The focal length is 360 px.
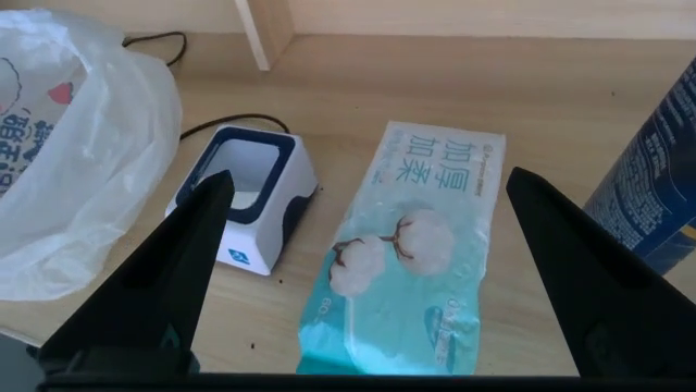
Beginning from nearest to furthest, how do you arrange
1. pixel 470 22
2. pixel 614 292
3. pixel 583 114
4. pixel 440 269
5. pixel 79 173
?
pixel 614 292, pixel 440 269, pixel 79 173, pixel 583 114, pixel 470 22

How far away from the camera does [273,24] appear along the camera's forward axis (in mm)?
487

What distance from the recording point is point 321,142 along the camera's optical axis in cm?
39.9

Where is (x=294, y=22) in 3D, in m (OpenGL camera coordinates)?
(-0.078, 0.260, -0.531)

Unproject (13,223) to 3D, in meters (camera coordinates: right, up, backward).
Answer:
(-0.245, -0.022, -0.258)

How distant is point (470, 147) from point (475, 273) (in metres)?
0.110

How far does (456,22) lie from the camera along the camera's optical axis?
0.460 meters

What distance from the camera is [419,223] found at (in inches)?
9.69

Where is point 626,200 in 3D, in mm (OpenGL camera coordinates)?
(155, -4, -193)

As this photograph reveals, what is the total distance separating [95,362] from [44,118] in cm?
51.6

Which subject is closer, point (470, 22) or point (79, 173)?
point (79, 173)

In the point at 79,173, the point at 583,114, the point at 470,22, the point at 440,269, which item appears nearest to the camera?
the point at 440,269

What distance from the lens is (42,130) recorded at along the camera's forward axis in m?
0.439

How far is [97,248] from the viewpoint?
298 mm

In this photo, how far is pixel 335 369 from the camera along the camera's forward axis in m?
0.218

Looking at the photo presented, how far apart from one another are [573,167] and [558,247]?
27.9 cm

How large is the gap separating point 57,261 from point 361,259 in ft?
0.812

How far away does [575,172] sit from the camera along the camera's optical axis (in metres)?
0.322

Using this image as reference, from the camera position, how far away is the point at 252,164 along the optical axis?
11.76 inches

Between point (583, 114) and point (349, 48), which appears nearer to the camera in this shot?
point (583, 114)

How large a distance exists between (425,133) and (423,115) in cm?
10.4

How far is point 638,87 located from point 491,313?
0.313 metres

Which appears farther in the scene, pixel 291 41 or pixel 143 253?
pixel 291 41
